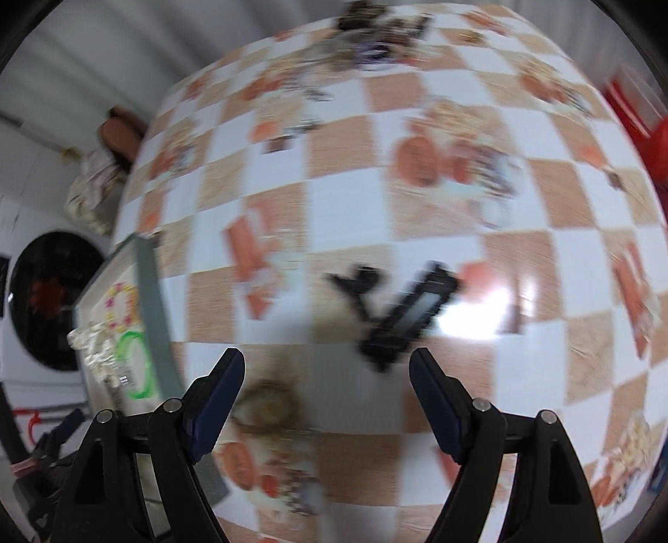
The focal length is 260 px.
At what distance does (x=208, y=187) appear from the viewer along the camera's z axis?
0.820 feet

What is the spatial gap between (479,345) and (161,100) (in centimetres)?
94.8

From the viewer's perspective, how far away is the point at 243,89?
11.29 inches

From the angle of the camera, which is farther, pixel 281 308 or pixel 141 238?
pixel 141 238

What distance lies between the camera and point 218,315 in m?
0.209

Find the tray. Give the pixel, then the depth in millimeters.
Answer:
(149, 291), 216 millimeters

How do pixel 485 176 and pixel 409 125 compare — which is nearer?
pixel 485 176

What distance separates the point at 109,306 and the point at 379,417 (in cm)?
35.6

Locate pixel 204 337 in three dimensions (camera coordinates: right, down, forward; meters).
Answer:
(-0.116, 0.058, 0.208)

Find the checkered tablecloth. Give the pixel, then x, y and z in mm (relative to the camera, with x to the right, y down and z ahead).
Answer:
[418,208], at (62, -47, 182)

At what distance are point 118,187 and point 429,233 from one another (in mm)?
1471

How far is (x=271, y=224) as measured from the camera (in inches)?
8.41

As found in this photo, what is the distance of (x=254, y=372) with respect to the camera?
0.616 ft

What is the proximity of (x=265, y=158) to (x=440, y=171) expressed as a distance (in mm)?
164

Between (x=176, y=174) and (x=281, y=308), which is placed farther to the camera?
(x=176, y=174)

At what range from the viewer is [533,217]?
0.504 ft

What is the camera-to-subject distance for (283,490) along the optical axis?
6.18 inches

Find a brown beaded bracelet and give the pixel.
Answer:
(270, 404)

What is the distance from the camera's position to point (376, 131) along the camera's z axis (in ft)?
0.681

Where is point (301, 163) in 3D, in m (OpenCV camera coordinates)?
(-0.029, -0.098, 0.221)
